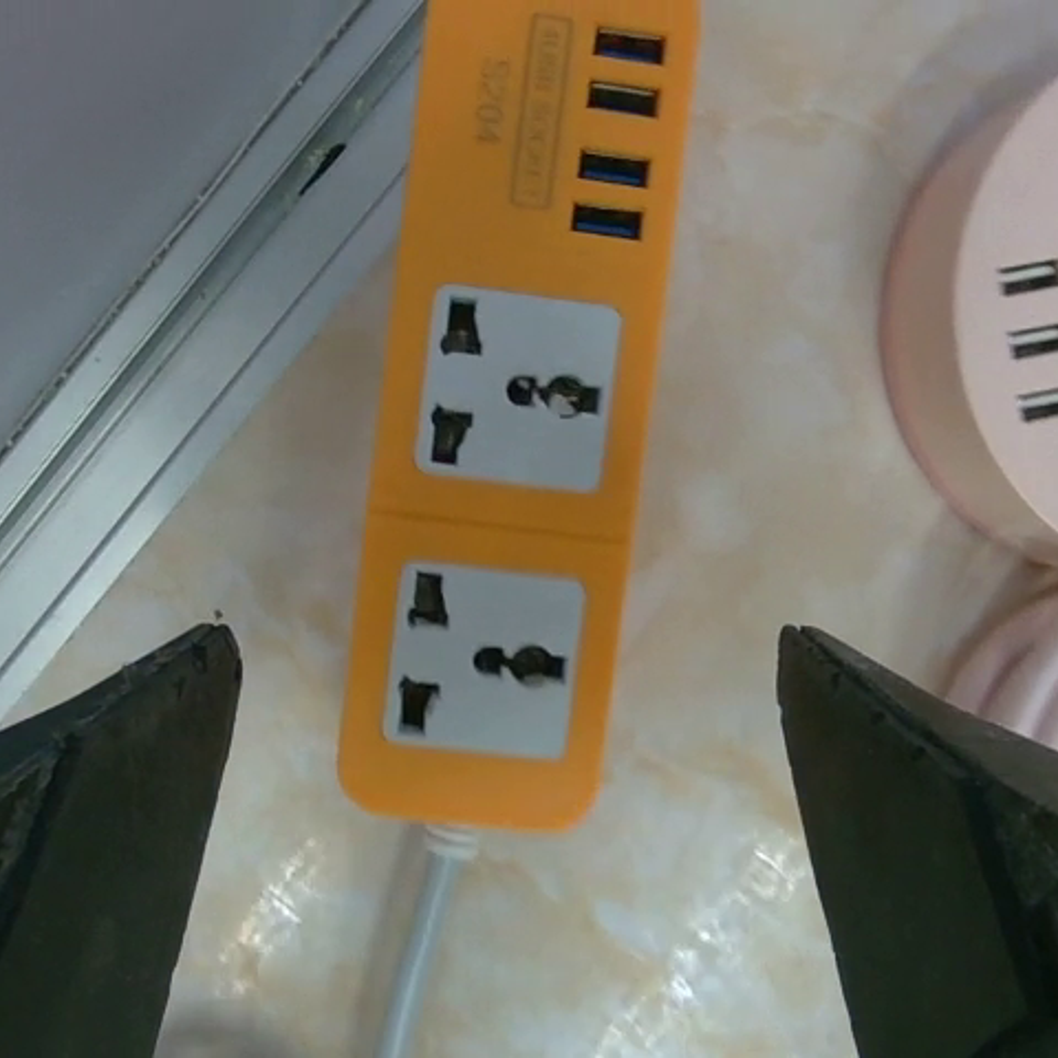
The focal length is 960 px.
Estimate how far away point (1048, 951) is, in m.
0.075
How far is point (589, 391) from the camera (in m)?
0.169
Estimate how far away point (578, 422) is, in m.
0.169
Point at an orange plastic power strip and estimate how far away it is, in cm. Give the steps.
Pixel: (556, 78)
Endpoints: (384, 389), (646, 421)
Size in the image = sqrt((646 - 384)**2 + (421 - 389)**2) = 264 px
True size ~ 4.7 cm
Depth = focal length * true size / size in the image = 960 * 4.7 / 264 = 17.1 cm
